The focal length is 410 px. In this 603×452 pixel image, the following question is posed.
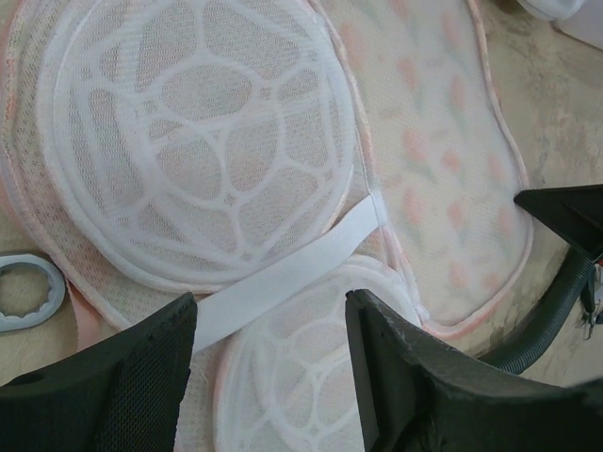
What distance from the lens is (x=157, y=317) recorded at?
11.5 centimetres

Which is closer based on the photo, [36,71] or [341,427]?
[36,71]

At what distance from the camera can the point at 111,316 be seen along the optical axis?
0.18 meters

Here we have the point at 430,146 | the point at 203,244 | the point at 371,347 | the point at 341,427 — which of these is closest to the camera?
the point at 371,347

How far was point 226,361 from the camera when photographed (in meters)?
0.21

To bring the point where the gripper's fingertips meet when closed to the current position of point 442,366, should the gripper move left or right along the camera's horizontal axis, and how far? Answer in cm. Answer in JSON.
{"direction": "right", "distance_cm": 3.6}

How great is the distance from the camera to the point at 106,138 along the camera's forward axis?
170 mm

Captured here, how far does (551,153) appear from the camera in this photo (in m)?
0.42

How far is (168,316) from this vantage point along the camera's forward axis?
0.12 metres

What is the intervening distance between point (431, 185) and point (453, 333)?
12.5 cm

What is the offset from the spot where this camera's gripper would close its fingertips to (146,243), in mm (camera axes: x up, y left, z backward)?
(19, 61, -34)

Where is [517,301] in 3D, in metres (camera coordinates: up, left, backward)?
(-0.075, -0.215, -0.401)

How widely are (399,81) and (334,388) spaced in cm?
21.4

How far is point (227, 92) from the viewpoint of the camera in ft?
0.66

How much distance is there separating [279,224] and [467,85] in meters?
0.22

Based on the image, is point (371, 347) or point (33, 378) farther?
point (371, 347)

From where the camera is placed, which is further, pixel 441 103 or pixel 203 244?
pixel 441 103

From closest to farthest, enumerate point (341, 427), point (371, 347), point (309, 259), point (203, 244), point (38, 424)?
point (38, 424)
point (371, 347)
point (203, 244)
point (309, 259)
point (341, 427)

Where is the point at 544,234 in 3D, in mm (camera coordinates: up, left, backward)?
(-8, -256, -425)

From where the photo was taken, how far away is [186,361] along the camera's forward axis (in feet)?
0.43

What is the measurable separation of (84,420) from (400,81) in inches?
10.89

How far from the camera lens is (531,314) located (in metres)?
0.41

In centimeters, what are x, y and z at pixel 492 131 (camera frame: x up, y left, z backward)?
(8.3, -16.8, -35.6)

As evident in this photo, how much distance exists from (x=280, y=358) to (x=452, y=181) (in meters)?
0.20

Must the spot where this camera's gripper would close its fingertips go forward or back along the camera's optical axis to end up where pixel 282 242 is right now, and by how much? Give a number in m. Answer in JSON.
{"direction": "forward", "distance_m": 0.071}

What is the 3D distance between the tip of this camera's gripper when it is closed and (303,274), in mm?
76

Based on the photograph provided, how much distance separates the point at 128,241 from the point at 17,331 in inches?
2.22
